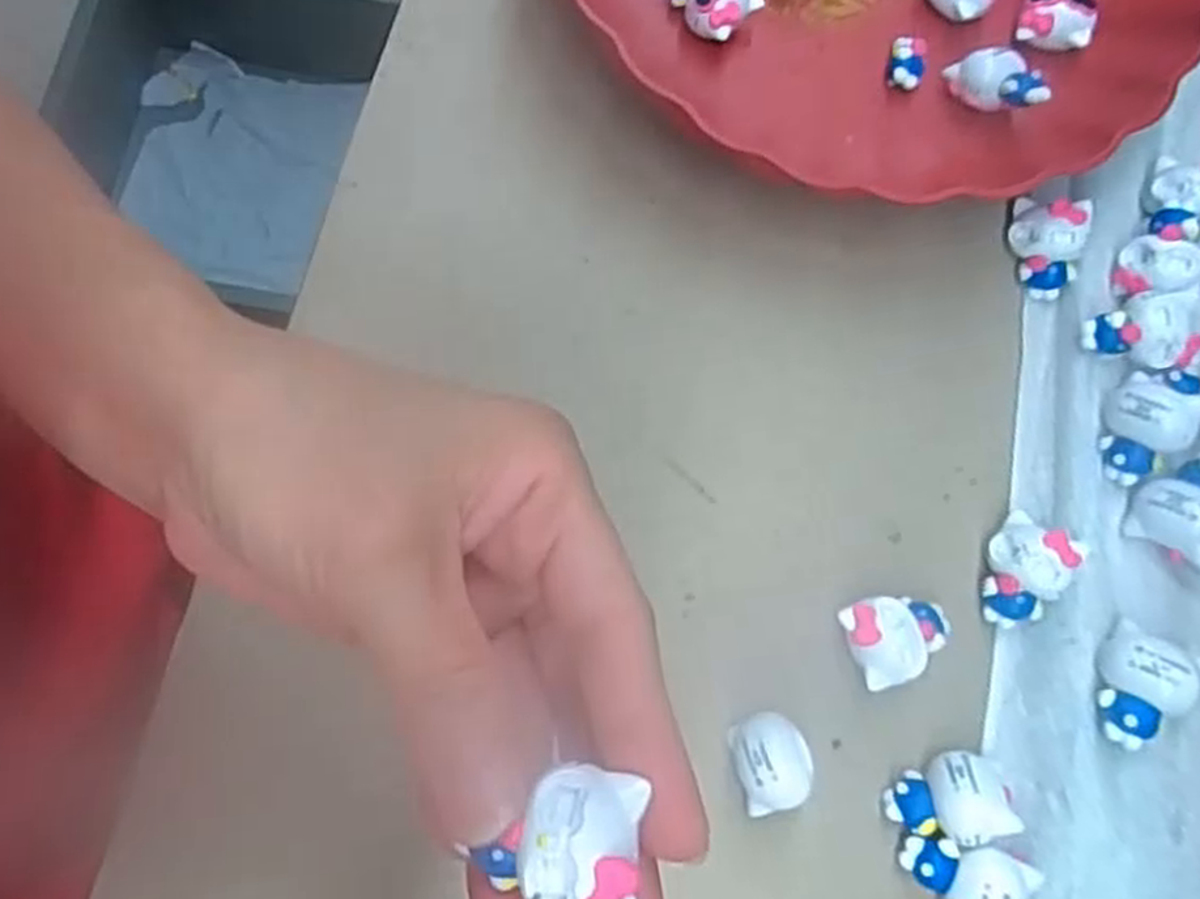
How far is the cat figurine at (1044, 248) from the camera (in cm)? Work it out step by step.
Edges: (1050, 200), (1050, 300)
Real size ≈ 3.6 cm
Size in pixels = 300 - 200 = 100 px
Focal length ≈ 1010 px
Depth = focal length × real size / size in pixels = 1010 × 3.6 / 100 = 36.4 cm
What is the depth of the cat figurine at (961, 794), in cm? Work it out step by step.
Edges: (882, 800), (1011, 800)
Real size ≈ 3.8 cm
Size in pixels = 1011 - 882 = 129 px
Depth = focal length × real size / size in pixels = 1010 × 3.8 / 129 = 29.8 cm
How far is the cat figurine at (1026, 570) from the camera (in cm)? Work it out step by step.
Edges: (1061, 528), (987, 622)
Real size ≈ 3.8 cm
Size in pixels = √((1061 - 987)² + (622 - 528)²) = 120 px
Depth = focal length × real size / size in pixels = 1010 × 3.8 / 120 = 32.0 cm
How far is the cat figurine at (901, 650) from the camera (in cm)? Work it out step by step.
Edges: (841, 630), (950, 630)
Real size ≈ 3.4 cm
Size in pixels = 950 - 841 = 109 px
Depth = focal length × real size / size in pixels = 1010 × 3.4 / 109 = 31.5 cm
